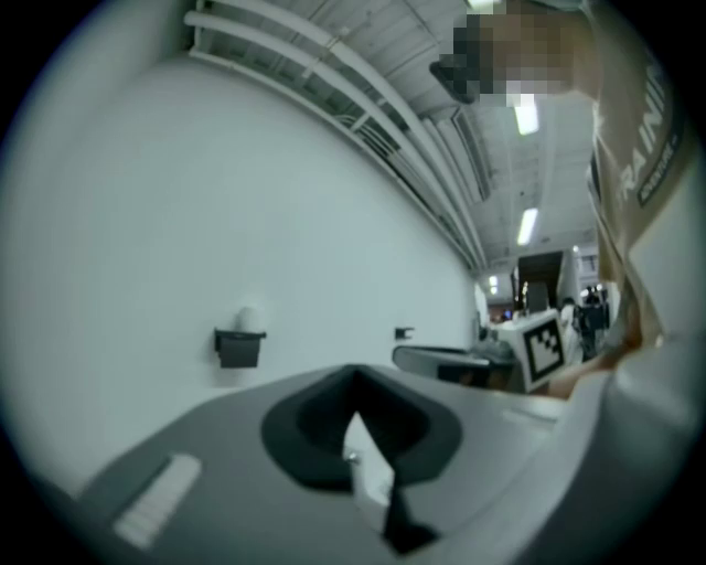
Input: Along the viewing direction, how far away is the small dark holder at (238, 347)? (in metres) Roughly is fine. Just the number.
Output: 0.46
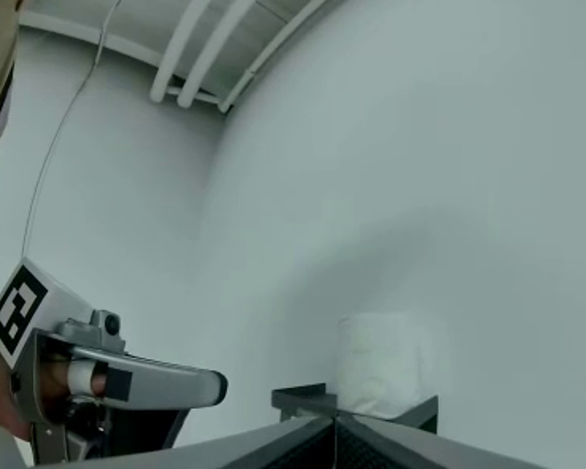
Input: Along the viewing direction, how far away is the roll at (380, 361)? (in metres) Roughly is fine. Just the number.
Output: 0.18
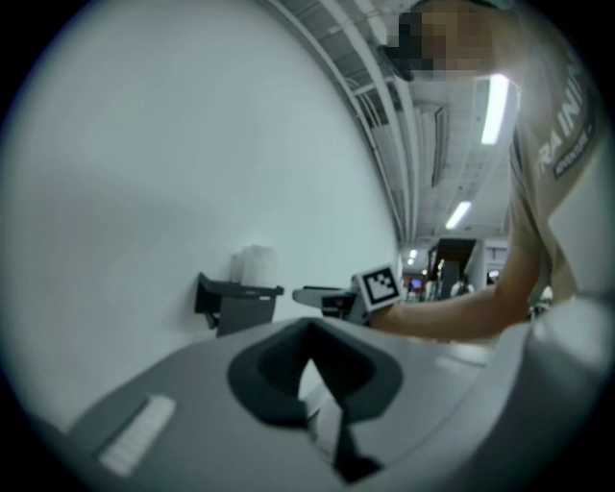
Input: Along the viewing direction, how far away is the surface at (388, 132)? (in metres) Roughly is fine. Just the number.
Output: 1.15
